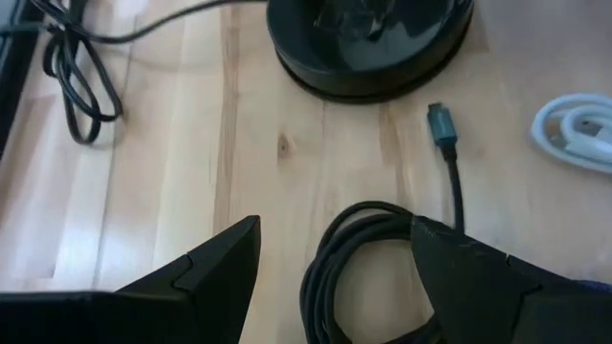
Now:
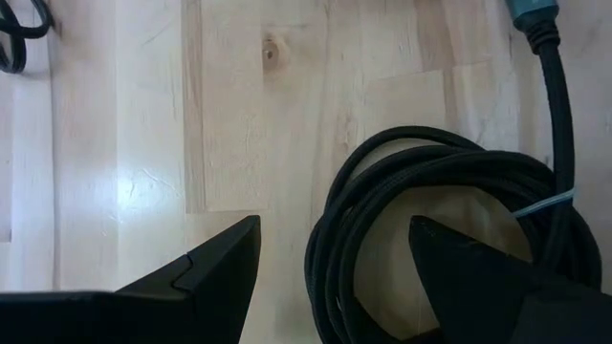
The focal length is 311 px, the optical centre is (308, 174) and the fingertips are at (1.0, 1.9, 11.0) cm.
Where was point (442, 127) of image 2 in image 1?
[395, 203]
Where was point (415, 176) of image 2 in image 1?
[377, 230]
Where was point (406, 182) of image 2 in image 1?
[372, 235]
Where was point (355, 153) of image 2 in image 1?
[338, 217]
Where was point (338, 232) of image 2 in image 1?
[325, 271]
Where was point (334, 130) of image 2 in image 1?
[324, 201]
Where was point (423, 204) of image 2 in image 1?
[382, 255]
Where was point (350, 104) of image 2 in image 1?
[335, 185]
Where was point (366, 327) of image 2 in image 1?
[344, 343]
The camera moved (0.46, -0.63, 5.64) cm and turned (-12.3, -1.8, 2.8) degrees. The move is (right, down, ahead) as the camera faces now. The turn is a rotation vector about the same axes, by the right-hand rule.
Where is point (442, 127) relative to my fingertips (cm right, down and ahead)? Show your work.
Match in image 1: (395, 203)
Lens distortion: small
Without the rotation = (395, 203) rotated by (12.3, 1.8, -2.8) degrees = (406, 131)
Disparity in x = 406 − 442 = -36 px
Pixels from centre = 406 − 308 = 98 px
Depth = (focal length × move right − pixels from centre × move ahead) / disparity = (311 × 0.46 − 98 × 5.64) / (-36) = (143.06 − 552.72) / (-36) = -409.66 / (-36) = 11.4 cm
Right of the camera = (x − centre x) × depth / focal length = (442 − 308) × 11.4 / 311 = 4.9 cm
Down from the camera = (y − centre y) × depth / focal length = (127 − 174) × 11.4 / 311 = -1.7 cm
From the fingertips = (right, down, depth) − fingertips = (4.9, -1.7, 11.4) − (1.0, 1.9, 11.0) = (3.9, -3.6, 0.4) cm
Would closing now pinch that exact spot? no
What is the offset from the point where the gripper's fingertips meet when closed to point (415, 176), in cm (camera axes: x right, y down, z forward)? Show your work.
Match in image 1: (377, 230)
Lens distortion: small
Without the rotation = (377, 230) rotated by (12.3, 1.8, -2.8) degrees = (387, 159)
Disparity in x = 387 − 415 = -28 px
Pixels from centre = 387 − 308 = 79 px
Depth = (focal length × move right − pixels from centre × move ahead) / disparity = (311 × 0.46 − 79 × 5.64) / (-28) = (143.06 − 445.56) / (-28) = -302.5 / (-28) = 10.8 cm
Right of the camera = (x − centre x) × depth / focal length = (415 − 308) × 10.8 / 311 = 3.7 cm
Down from the camera = (y − centre y) × depth / focal length = (176 − 174) × 10.8 / 311 = 0.1 cm
From the fingertips = (right, down, depth) − fingertips = (3.7, 0.1, 10.8) − (1.0, 1.9, 11.0) = (2.7, -1.8, -0.2) cm
Would closing now pinch that exact spot? maybe
